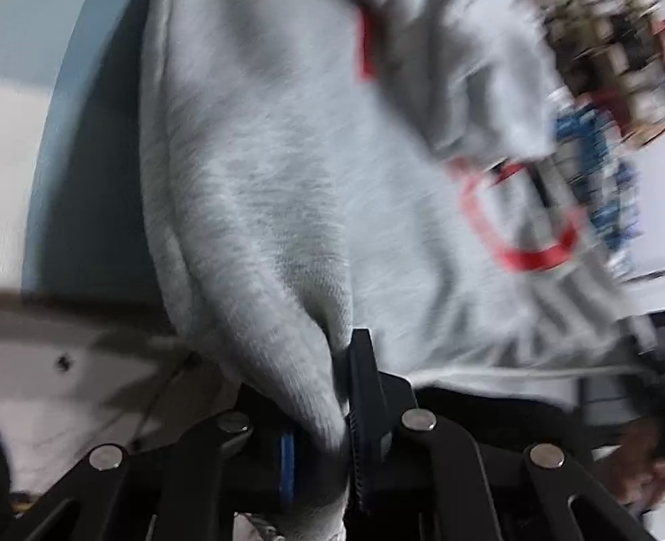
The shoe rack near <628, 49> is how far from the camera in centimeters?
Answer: 100.3 cm
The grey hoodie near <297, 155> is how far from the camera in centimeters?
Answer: 13.8 cm
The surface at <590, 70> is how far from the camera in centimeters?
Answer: 116.2 cm
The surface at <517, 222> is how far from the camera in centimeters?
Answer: 32.9 cm
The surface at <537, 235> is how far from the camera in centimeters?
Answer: 33.8 cm
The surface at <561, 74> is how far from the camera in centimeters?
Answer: 122.9 cm
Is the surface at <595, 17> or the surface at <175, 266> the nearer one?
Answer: The surface at <175, 266>
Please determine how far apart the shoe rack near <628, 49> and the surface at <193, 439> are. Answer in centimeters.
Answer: 159.8 cm
